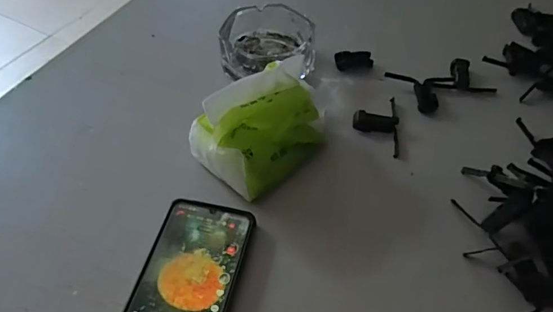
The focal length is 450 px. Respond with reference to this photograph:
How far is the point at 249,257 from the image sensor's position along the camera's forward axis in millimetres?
395

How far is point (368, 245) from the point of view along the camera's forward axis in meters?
0.410

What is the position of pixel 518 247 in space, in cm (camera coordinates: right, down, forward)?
(20.8, 7.9, 38.6)

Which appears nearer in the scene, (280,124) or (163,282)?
(163,282)

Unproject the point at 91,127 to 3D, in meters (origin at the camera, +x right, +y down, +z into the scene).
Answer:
(-0.204, -0.031, 0.497)

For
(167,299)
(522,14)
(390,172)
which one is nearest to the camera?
(167,299)

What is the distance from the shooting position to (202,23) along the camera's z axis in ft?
2.020

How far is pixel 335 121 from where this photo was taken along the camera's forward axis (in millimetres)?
501

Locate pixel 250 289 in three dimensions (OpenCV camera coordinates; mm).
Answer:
(-22, 112, 378)

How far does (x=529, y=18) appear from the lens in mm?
633

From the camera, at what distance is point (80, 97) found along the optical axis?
51.9 centimetres

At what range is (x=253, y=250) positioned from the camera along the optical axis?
0.399 metres

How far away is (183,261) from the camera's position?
37.9 centimetres

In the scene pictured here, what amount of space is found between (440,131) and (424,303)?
20.0cm

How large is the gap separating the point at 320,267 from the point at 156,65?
34.1 centimetres

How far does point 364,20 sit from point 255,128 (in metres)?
0.290

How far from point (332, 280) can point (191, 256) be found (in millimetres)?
122

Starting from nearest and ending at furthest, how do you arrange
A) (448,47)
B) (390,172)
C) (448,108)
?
(390,172) → (448,108) → (448,47)

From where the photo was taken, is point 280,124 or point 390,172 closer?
point 280,124

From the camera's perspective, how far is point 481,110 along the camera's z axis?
1.682ft

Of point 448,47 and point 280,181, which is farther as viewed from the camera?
point 448,47

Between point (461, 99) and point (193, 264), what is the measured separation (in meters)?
0.362

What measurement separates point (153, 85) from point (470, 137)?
0.375 metres
